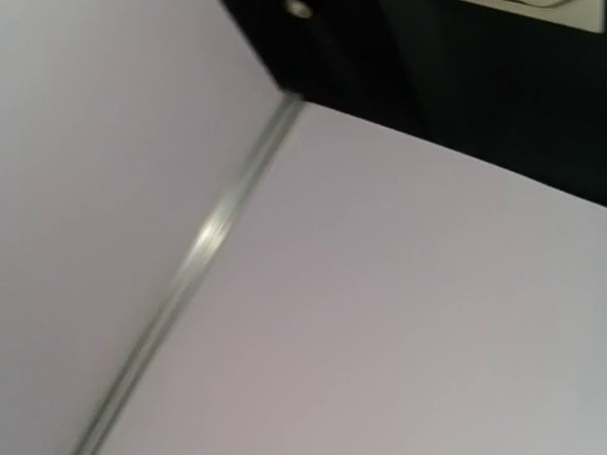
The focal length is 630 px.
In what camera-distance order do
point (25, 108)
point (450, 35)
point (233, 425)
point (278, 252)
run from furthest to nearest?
point (450, 35)
point (278, 252)
point (233, 425)
point (25, 108)

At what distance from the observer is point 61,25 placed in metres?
0.640

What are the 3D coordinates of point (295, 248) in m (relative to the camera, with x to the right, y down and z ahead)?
(-0.012, 0.030, 0.928)

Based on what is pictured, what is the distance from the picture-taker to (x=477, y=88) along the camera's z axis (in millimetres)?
1803

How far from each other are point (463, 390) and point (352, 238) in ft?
0.877

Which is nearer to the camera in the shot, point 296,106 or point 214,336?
point 214,336

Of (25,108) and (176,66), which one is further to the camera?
(176,66)

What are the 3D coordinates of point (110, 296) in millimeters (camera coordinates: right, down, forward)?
(-263, 94, 840)

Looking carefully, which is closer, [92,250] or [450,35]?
[92,250]

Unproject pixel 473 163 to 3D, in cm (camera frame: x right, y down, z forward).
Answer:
(23.9, -9.0, 87.7)

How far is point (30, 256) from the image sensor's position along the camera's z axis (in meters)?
0.706

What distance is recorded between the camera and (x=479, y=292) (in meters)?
0.801

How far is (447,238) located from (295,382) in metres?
0.283

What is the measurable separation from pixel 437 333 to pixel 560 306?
0.159 m

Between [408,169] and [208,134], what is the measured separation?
29.3cm

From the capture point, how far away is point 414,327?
81.5cm

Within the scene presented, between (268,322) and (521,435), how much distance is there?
14.81 inches

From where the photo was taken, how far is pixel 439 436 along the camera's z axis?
0.747 meters

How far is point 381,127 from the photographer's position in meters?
0.961

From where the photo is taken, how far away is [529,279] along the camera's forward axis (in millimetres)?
783

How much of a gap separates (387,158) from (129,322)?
447mm

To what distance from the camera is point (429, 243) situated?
2.806ft

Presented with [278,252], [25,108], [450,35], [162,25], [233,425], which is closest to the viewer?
[25,108]
